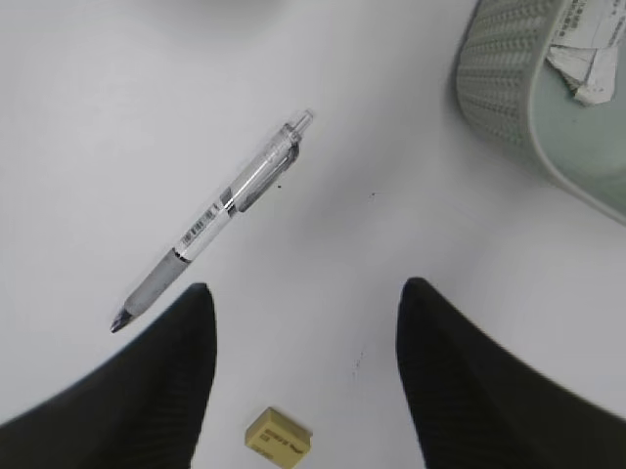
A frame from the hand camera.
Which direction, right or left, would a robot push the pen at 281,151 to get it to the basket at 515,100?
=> right
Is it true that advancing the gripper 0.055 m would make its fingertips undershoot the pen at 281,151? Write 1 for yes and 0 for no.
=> 1
